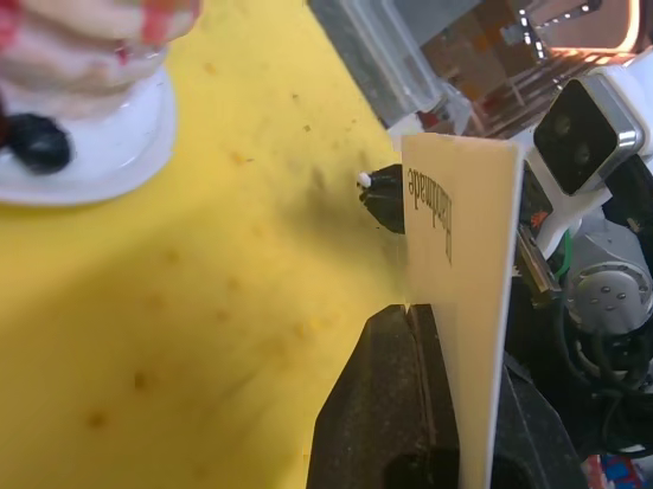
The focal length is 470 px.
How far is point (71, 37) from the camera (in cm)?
10.5
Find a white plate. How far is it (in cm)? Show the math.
Position in the image: (122, 148)
Edge pixels: (75, 121), (114, 197)
Apparent size = sqrt((114 - 75)^2 + (197 - 121)^2) = 85 px
True size: about 2.3 cm
Distance = focal length * true size / apparent size = 470 * 2.3 / 85 = 12.7 cm
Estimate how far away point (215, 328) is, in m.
0.15
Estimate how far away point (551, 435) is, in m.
0.06
